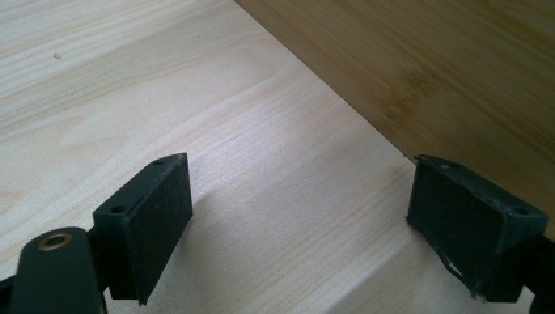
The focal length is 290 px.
Query: How far away from the viewer does the spot at pixel (214, 90) sit?
A) 27 cm B) 18 cm
Result: B
Query: How far away from the viewer does the spot at pixel (186, 259) sit?
A) 13 cm B) 19 cm C) 27 cm
Result: A
Query: How far away from the viewer does the spot at pixel (297, 90) sit?
A) 18 cm B) 33 cm
Result: A
